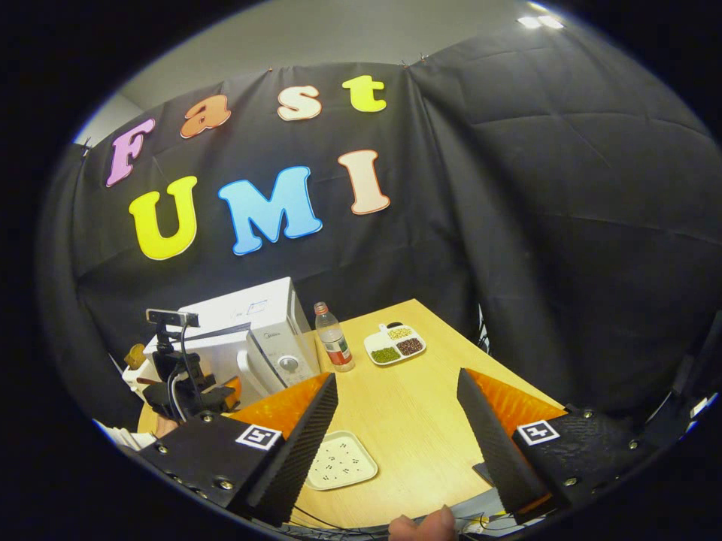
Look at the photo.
- Range to the table at <423, 376>?
- It's about 19.7 inches away.
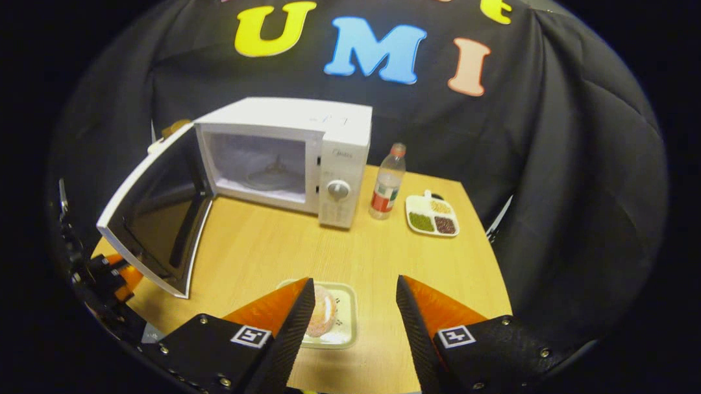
- Range to the bottle at <387, 181>?
- It's about 17.8 inches away.
